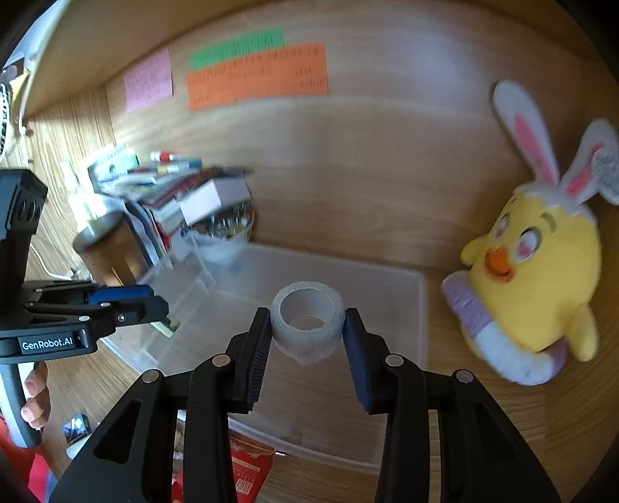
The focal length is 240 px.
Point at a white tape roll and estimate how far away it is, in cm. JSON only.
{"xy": [300, 303], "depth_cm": 12.9}
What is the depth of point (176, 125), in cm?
29.9
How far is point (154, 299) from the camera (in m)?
0.14
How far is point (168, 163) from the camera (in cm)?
30.9
